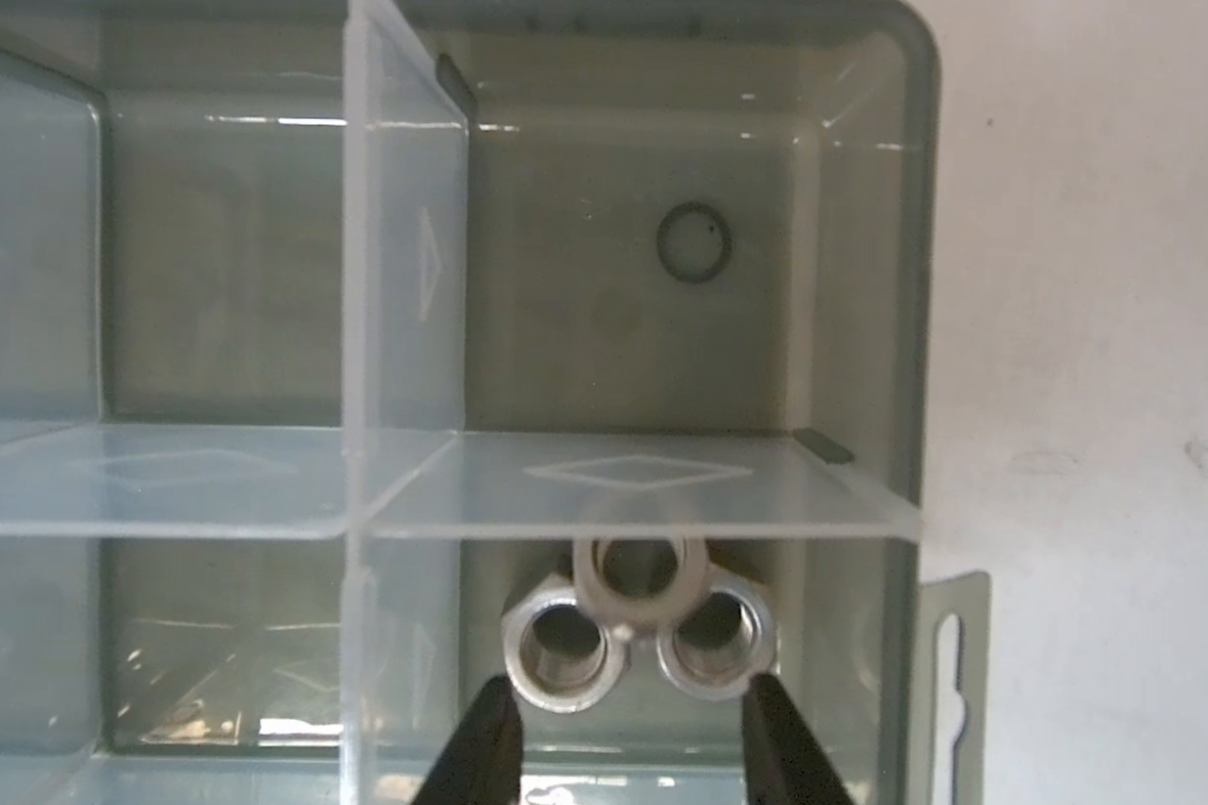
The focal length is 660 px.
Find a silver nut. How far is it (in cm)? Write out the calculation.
Pixel: (567, 661)
Edges: (514, 604), (599, 699)
Span in pixels = sqrt((599 - 514)^2 + (699 - 604)^2) = 127 px
Physical span: about 2.4 cm
Distance = focal length * physical span / span in pixels = 660 * 2.4 / 127 = 12.5 cm
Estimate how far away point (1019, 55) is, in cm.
13.9
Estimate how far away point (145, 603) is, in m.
0.133
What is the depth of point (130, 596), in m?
0.133
